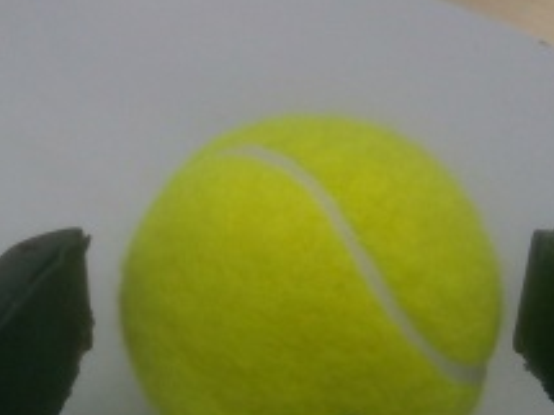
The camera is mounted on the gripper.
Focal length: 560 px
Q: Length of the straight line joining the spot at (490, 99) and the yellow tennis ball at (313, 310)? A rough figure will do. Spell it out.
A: Sixteen centimetres.
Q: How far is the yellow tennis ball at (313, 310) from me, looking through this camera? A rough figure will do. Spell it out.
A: Seven centimetres.
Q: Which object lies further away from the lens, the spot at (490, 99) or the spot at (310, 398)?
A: The spot at (490, 99).
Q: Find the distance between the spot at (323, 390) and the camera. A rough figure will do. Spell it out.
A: Eight centimetres.
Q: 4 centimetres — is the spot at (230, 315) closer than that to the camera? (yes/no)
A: No.
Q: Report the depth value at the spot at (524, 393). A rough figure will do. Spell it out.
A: Fourteen centimetres.
